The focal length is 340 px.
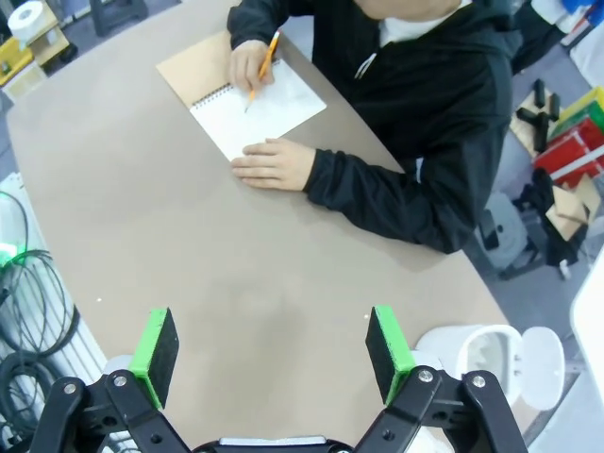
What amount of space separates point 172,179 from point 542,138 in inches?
88.87

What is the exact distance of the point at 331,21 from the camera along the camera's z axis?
568 millimetres

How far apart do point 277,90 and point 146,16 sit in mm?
1695

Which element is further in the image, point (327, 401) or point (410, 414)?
point (327, 401)

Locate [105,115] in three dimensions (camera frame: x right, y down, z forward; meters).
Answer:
(-0.366, -0.221, 0.538)

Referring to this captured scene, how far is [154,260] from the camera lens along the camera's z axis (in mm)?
499

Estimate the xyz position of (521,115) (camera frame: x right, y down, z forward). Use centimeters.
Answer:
(145.6, -79.4, 187.5)

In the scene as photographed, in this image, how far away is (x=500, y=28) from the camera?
385mm

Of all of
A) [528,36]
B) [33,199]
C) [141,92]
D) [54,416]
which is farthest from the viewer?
[528,36]

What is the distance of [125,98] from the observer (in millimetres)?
552

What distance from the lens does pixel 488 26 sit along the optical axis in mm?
381

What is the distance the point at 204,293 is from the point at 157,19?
1.960ft

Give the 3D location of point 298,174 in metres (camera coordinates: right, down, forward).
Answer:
(-0.006, -0.093, 0.526)

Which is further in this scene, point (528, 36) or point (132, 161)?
point (528, 36)

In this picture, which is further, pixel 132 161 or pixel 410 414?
pixel 132 161

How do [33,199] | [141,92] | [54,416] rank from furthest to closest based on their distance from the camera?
[141,92], [33,199], [54,416]

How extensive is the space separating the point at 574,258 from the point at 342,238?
47.68 inches

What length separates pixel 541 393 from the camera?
340mm

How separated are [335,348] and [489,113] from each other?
41.8 centimetres

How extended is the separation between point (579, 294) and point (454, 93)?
600 millimetres

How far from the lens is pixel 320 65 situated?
67.7cm

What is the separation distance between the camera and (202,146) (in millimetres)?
553

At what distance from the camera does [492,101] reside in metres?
0.409
